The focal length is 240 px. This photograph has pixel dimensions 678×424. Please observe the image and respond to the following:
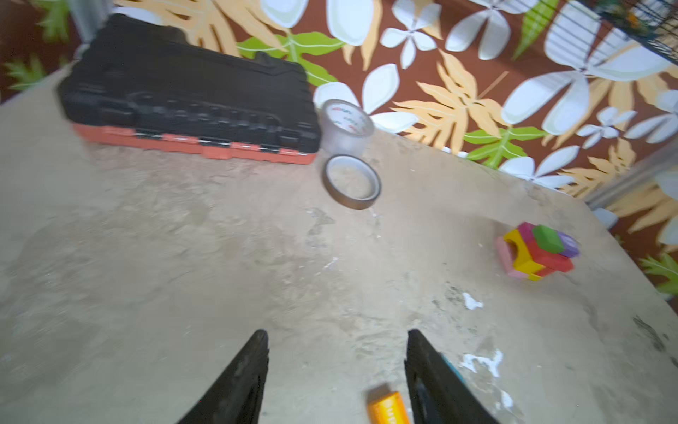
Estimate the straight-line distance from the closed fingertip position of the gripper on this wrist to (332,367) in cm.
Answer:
14.8

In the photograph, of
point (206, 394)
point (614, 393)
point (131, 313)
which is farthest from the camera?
point (614, 393)

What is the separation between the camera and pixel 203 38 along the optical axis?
1.370ft

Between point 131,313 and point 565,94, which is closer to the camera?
point 131,313

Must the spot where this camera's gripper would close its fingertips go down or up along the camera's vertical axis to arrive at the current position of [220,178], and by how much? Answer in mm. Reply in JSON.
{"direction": "up", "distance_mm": 86}

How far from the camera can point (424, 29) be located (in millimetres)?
407

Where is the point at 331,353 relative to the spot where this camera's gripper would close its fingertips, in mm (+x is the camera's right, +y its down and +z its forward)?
(-5, 75, 128)

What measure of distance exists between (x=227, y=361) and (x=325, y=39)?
458 mm

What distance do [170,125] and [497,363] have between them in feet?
1.461

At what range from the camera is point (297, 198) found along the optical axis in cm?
31.4

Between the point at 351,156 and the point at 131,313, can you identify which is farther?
the point at 351,156

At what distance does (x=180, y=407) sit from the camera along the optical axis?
0.554 ft

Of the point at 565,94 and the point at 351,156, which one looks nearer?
the point at 351,156

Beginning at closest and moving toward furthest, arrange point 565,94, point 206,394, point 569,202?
point 206,394, point 565,94, point 569,202

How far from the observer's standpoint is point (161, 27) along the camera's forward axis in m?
0.327

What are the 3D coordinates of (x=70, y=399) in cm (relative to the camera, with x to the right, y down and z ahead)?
(-17.4, 11.5, 15.4)

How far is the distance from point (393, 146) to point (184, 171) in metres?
0.360

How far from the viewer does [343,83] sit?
471mm

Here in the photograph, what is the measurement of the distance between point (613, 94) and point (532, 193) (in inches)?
8.80

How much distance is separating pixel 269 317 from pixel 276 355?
31mm

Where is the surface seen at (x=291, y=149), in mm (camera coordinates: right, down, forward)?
(-61, -74, 314)

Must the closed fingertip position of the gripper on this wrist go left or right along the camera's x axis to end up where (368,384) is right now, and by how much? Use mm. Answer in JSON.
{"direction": "right", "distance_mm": 29}

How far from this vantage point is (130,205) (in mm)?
236

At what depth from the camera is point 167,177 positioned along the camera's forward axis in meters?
0.267

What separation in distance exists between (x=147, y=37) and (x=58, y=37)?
0.168 meters

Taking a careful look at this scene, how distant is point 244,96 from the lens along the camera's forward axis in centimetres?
30.3

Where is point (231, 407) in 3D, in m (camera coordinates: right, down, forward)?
(-0.028, 0.049, 0.062)
